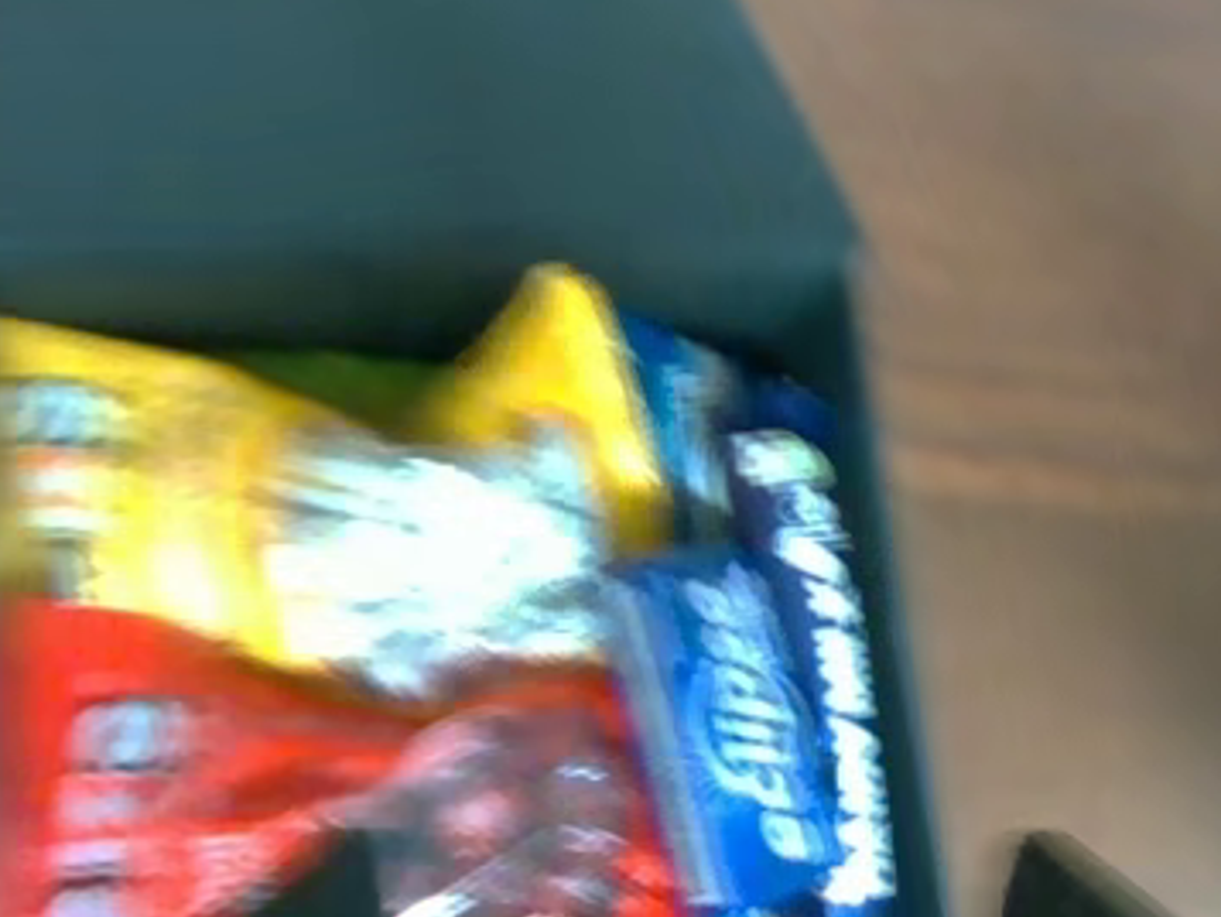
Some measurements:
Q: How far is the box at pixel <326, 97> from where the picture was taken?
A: 9.8in
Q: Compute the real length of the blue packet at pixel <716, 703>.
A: 3.0in
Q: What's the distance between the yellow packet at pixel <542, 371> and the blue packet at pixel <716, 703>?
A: 3.3in
